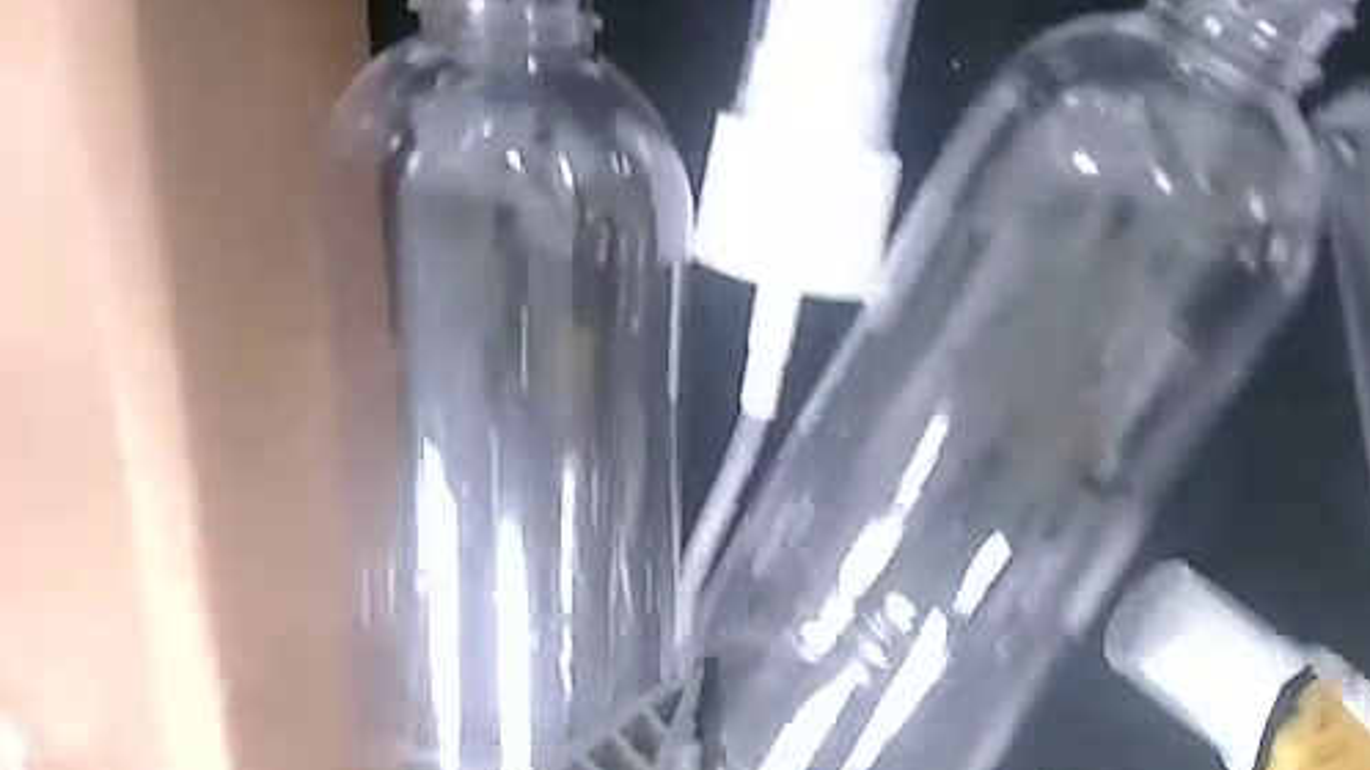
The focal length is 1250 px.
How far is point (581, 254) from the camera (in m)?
0.147
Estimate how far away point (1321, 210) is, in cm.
16.2
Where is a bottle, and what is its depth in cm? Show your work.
Position in the image: (504, 182)
Edges: (346, 374), (675, 347)
Apparent size = sqrt((675 - 346)^2 + (374 - 347)^2) = 330 px
True size: about 4.0 cm
Depth = focal length * true size / apparent size = 1250 * 4.0 / 330 = 15.2 cm
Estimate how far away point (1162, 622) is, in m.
0.182
